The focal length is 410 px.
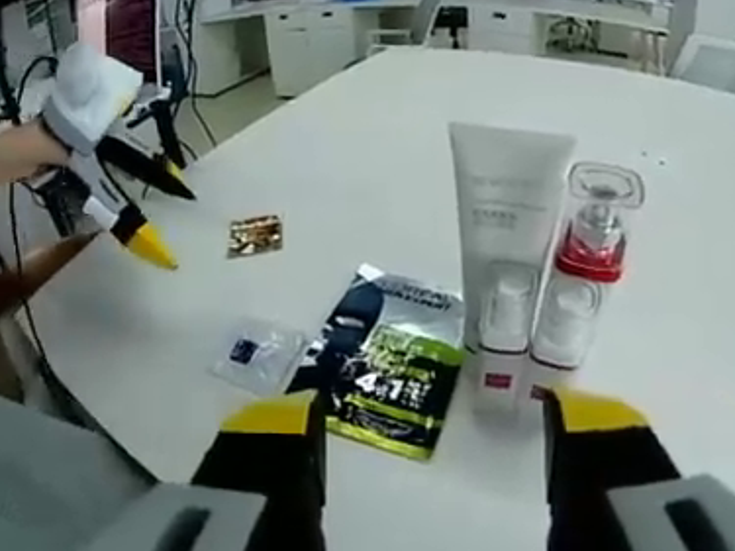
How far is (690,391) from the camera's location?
0.768ft

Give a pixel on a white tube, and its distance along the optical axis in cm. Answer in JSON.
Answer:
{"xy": [504, 244], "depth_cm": 20.3}

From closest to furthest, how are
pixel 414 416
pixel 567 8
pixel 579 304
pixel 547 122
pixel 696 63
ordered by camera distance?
1. pixel 579 304
2. pixel 414 416
3. pixel 547 122
4. pixel 696 63
5. pixel 567 8

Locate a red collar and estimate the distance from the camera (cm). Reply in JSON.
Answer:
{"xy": [587, 257], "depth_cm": 18.4}

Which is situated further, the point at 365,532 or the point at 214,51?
the point at 214,51

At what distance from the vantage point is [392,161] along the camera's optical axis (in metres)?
0.549

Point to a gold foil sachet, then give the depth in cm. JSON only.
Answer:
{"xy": [255, 236], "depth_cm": 45.8}

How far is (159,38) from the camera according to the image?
0.474 metres

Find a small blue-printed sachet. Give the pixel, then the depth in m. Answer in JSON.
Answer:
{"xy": [253, 355], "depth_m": 0.332}

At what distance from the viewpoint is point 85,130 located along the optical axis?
0.838 ft

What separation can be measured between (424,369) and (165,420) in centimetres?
21.1

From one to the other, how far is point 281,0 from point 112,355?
3.692m

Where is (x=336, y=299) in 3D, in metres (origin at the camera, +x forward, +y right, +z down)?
(0.370, -0.028, 0.021)

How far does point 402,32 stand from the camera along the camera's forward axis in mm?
2365

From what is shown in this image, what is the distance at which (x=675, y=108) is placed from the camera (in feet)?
2.053

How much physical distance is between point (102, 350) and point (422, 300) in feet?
1.049

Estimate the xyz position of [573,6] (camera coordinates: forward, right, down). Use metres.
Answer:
(2.051, 1.324, -1.764)

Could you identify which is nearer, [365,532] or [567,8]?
[365,532]

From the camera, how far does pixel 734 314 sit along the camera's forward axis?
26.8cm

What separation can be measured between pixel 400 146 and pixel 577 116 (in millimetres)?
329

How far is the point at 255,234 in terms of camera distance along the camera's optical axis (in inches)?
18.11
